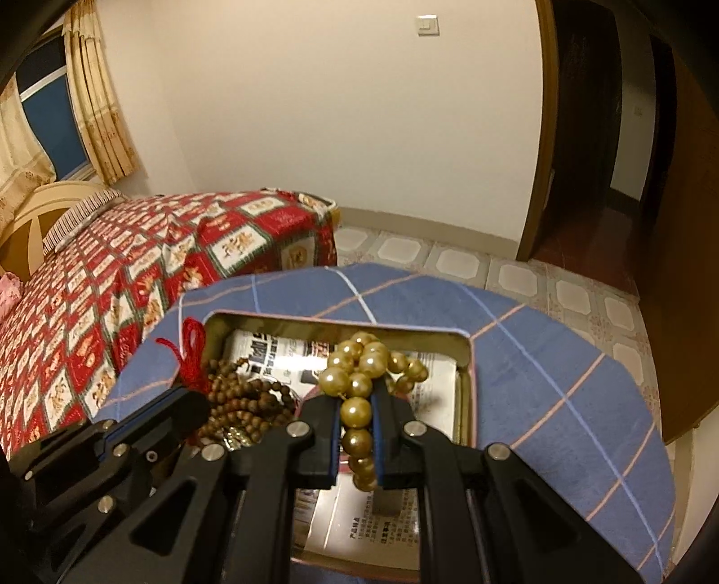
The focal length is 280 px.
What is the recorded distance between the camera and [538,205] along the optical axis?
0.94 metres

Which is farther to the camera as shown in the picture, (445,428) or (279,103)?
(279,103)

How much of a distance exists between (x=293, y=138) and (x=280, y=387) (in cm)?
145.8

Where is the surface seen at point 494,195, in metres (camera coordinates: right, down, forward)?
(0.631, -0.489, 1.024)

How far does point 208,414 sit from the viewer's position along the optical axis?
0.11 meters

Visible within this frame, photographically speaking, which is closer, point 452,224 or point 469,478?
point 469,478

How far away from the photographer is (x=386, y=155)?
1.13m

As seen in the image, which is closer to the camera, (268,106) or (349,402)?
(349,402)

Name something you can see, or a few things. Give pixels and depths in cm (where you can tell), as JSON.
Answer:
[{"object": "blue checked cloth", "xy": [562, 360], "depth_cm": 17.3}, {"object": "open tin", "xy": [465, 360]}, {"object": "pearl string", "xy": [360, 373]}]

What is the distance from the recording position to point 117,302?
12.42 inches

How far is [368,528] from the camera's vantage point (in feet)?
0.42

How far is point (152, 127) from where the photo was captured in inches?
54.55

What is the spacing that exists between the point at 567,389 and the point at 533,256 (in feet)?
4.33

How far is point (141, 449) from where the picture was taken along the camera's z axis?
6.9 centimetres

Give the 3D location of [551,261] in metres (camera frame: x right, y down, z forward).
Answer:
(1.034, -0.233, 1.136)

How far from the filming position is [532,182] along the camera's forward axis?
0.89 meters

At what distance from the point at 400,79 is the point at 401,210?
66.1cm

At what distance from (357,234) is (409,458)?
1.46 metres
